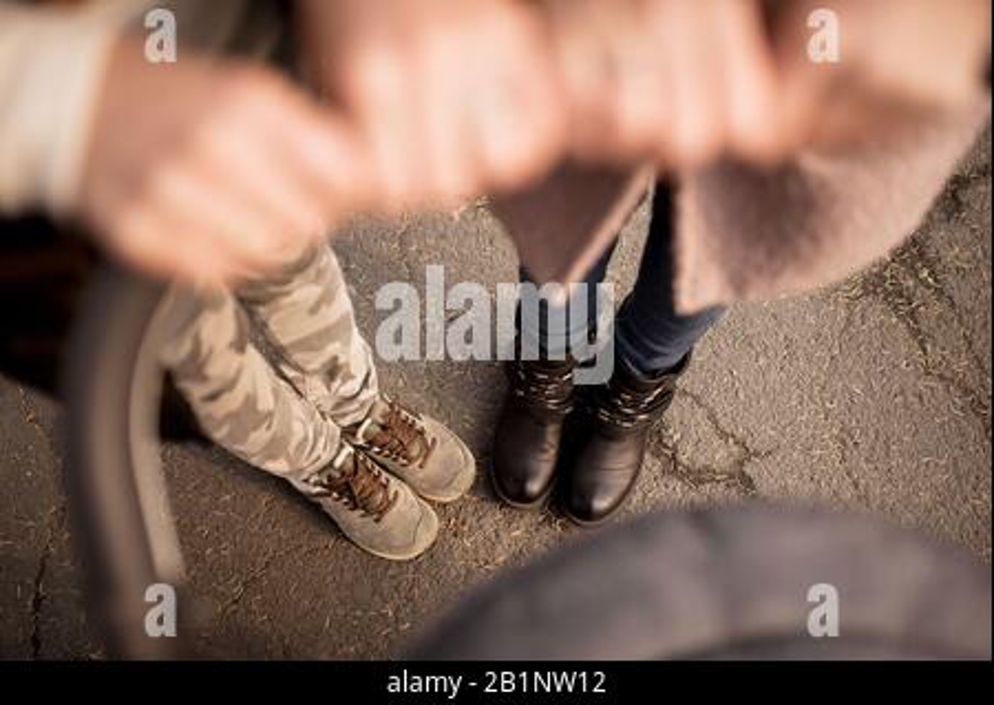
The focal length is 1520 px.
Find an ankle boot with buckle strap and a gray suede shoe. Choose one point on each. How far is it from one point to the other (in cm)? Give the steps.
Ankle boot with buckle strap: pixel (612, 440), depth ≈ 214.3 cm
Gray suede shoe: pixel (372, 507), depth ≈ 208.8 cm
Gap in the image plane ≈ 34.6 cm
Depth gap = 214.3 − 208.8 = 5.5 cm
Distance = √(gap in the image plane² + depth gap²) = √(34.6² + 5.5²) = 35.0 cm
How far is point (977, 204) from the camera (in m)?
2.341
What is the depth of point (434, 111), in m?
1.274
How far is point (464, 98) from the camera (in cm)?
127.8
